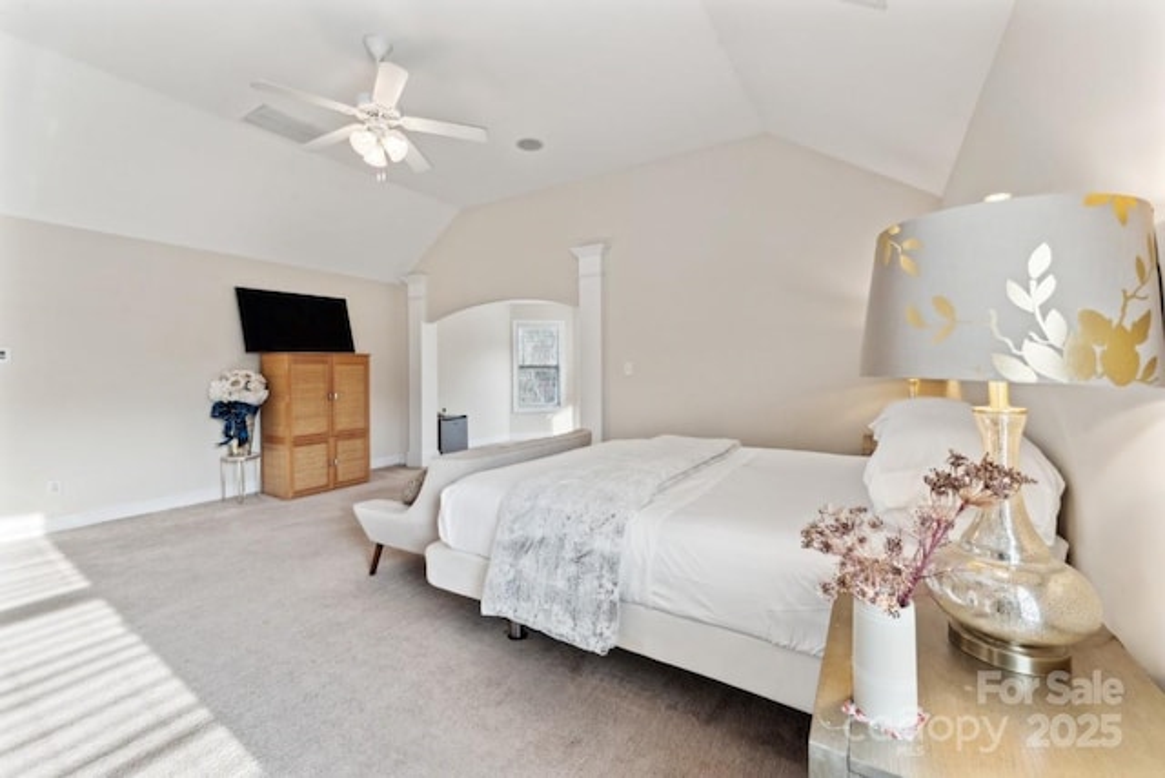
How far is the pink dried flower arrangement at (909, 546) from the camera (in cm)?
80.4
